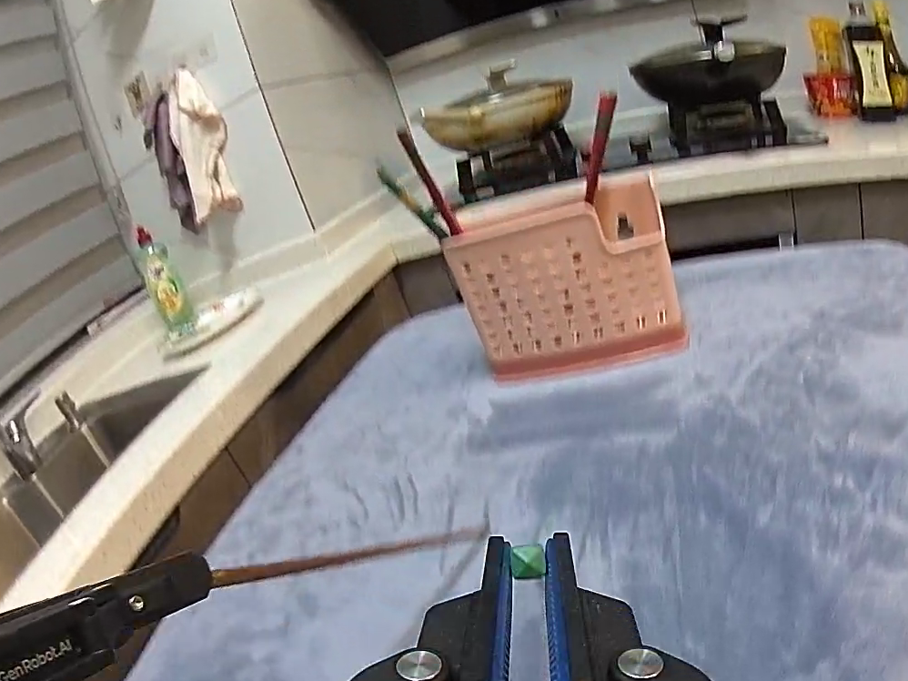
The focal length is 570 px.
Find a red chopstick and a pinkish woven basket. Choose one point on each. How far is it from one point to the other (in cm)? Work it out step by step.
Red chopstick: at (453, 225), depth ≈ 45.1 cm
Pinkish woven basket: at (564, 282), depth ≈ 45.8 cm
Difference in the image plane ≈ 10.5 cm
Depth difference = 45.8 - 45.1 = 0.7 cm
Total distance = √(difference in the image plane² + depth difference²) = √(10.5² + 0.7²) = 10.5 cm
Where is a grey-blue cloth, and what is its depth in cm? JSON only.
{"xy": [847, 501], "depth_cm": 28.6}
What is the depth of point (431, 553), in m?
0.366
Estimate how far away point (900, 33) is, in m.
0.940
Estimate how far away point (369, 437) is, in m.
0.518
